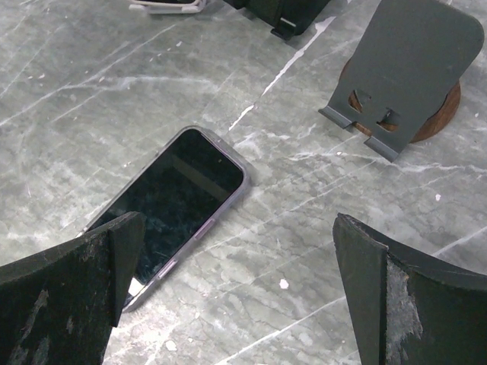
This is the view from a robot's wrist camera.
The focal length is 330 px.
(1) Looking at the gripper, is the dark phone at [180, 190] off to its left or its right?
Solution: Left.
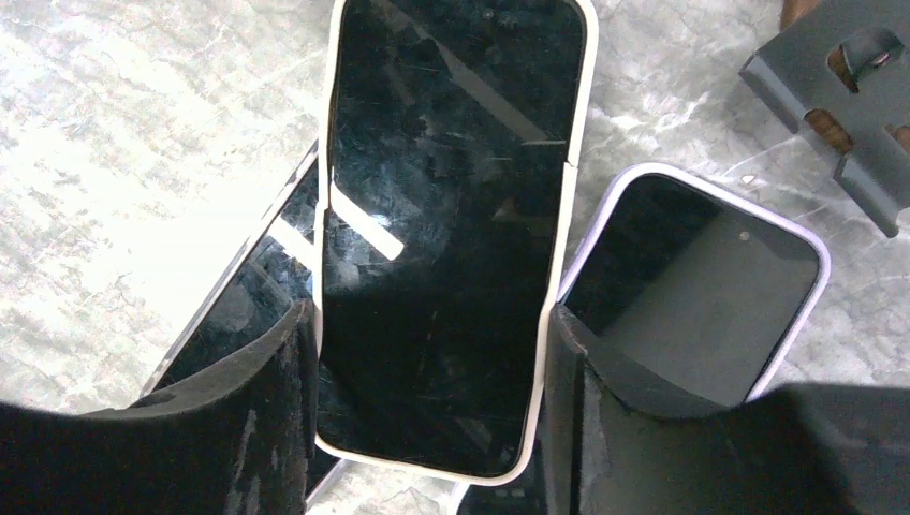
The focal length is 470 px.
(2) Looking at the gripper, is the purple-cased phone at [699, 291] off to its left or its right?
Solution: Right.
